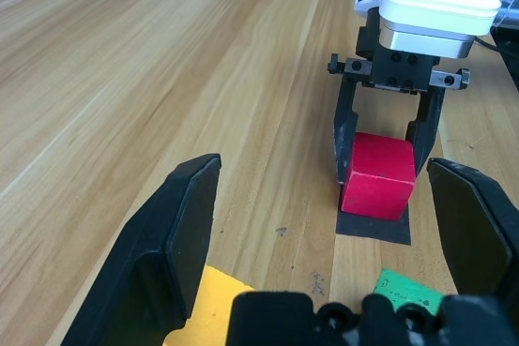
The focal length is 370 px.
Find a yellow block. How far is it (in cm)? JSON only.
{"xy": [199, 342], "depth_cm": 15.9}
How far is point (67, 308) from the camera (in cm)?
20.6
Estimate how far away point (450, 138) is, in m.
0.331
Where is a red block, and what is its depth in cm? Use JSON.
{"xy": [380, 174], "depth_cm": 23.8}
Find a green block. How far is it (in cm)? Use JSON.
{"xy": [397, 287], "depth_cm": 18.2}
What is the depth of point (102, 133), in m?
0.310
